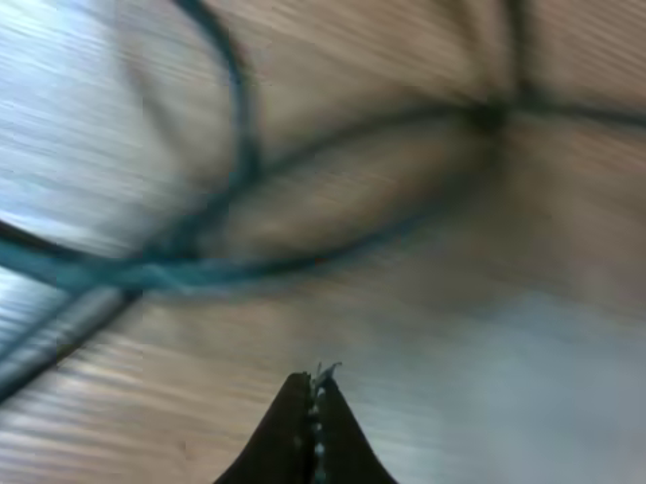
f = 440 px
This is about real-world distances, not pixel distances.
(1) Determine the distance from the point at (186,461) to the point at (591,140). Tell me briefly.
Solution: About 210 millimetres, straight-line.
(2) please estimate depth for the point at (24,360)
Tell me briefly.
Solution: The camera is 160 millimetres from the point at (24,360).
(3) What is the depth value of the point at (591,140)? Tell me briefly.
Solution: Looks like 165 millimetres.
(4) Say which is nearer to the lens: the point at (104,22) or the point at (186,461). Tell me briefly.
Solution: The point at (104,22) is in front.
(5) quick q: the point at (553,198) under 200 millimetres from the cam? Write 1 for yes and 0 for no.
Solution: 1
